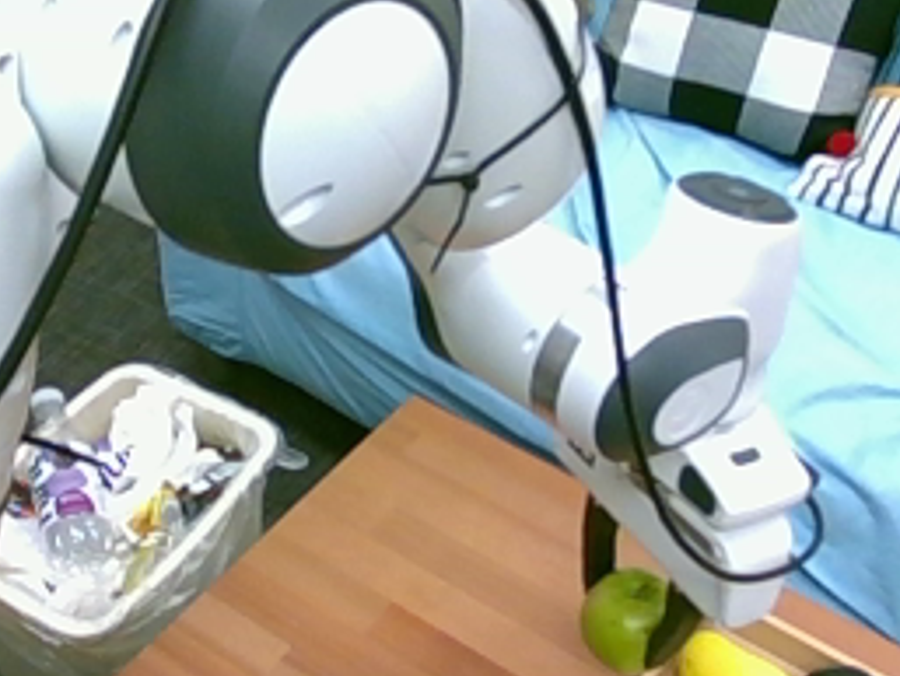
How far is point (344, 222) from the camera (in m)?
0.384
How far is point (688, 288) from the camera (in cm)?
72.1
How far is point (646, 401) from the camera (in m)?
0.709
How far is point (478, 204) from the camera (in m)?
0.542
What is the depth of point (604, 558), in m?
0.965
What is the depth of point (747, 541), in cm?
80.4
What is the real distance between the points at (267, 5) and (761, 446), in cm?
54.9
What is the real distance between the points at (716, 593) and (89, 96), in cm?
57.3
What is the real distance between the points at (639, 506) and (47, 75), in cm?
58.8
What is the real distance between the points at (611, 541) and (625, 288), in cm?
27.5
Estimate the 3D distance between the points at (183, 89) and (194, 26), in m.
0.016
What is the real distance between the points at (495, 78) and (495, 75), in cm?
0.1
